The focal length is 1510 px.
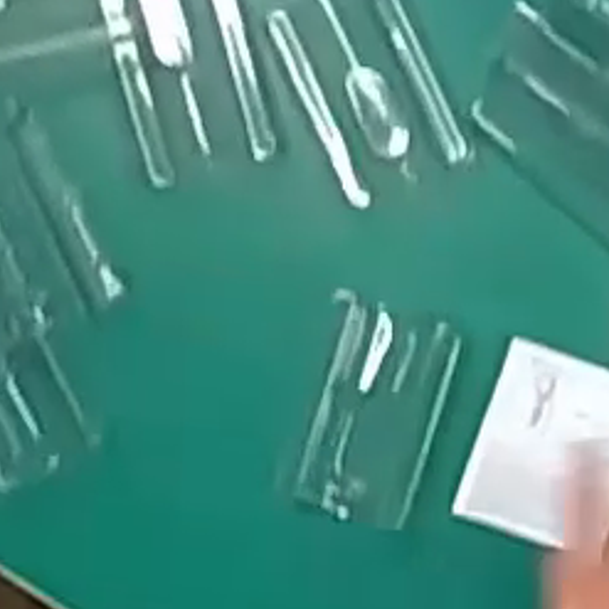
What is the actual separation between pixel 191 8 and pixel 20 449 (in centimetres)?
15.4

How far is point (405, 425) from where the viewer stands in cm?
49.4

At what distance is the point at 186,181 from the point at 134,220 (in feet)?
0.070

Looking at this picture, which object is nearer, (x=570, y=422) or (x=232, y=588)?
(x=570, y=422)

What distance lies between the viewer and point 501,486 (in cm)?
49.5

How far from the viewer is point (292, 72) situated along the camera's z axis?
1.648 feet

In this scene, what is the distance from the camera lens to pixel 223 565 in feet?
1.789

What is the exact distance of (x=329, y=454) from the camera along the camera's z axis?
1.610 ft

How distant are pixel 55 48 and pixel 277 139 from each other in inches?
2.97

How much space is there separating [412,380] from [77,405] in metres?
0.112

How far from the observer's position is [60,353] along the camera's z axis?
507 mm

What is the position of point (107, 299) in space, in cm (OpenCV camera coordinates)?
(-6.4, -0.1, 50.7)

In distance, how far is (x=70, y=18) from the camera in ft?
1.636

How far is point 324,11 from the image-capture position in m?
0.500

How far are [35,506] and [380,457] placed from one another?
0.392 feet

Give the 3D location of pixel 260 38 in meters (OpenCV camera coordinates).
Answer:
(-0.014, -0.086, 0.502)

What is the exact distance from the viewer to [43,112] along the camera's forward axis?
0.504m

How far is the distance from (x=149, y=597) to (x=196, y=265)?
124mm

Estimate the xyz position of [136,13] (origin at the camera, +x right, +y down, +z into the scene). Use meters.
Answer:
(-0.053, -0.092, 0.498)
